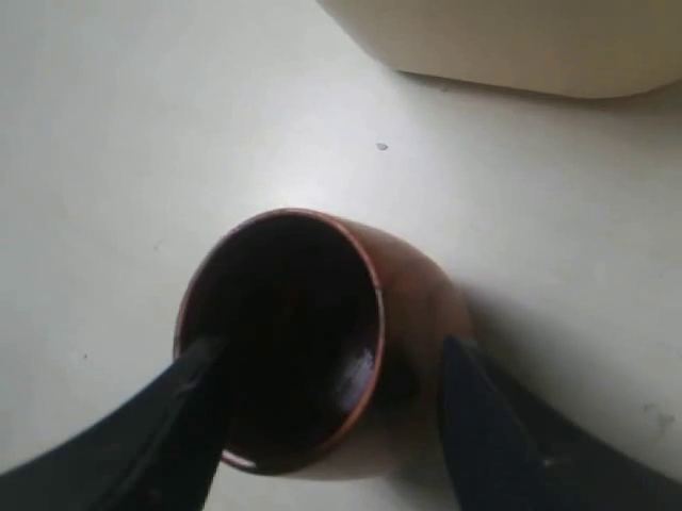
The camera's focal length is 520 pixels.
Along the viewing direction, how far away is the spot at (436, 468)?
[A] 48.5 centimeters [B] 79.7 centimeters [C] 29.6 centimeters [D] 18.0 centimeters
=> D
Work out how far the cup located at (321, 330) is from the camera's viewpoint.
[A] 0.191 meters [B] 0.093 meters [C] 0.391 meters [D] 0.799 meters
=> A
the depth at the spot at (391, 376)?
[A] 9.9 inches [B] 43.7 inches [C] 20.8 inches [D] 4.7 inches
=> D
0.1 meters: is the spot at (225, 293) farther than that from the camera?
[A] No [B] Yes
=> B
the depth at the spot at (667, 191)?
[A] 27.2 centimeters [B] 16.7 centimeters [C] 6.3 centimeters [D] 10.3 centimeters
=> B
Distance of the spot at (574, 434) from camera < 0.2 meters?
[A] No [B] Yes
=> B
